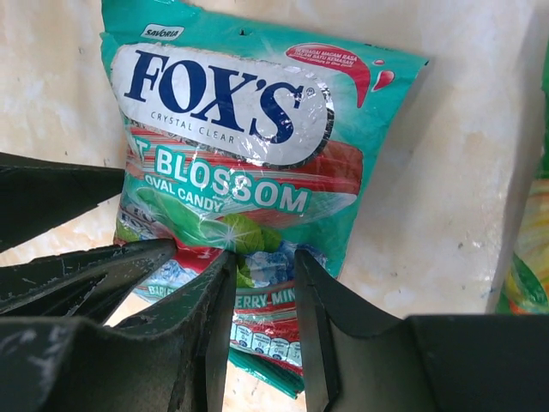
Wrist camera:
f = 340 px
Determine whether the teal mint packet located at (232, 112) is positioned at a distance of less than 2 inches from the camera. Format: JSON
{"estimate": false}
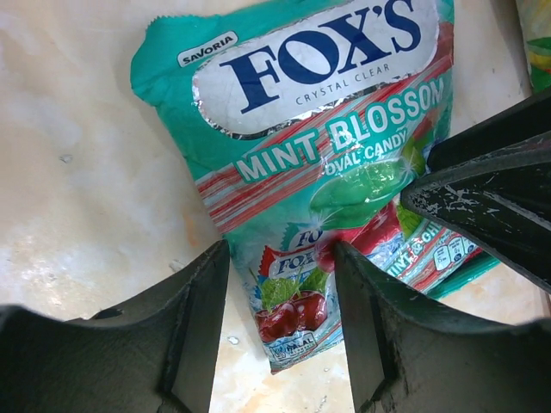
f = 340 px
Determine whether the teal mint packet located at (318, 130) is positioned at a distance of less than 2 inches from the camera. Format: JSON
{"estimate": false}
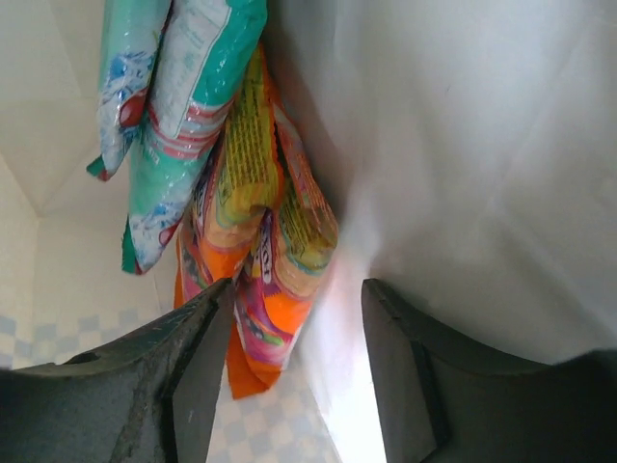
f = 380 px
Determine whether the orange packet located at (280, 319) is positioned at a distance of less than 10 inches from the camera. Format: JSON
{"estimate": true}
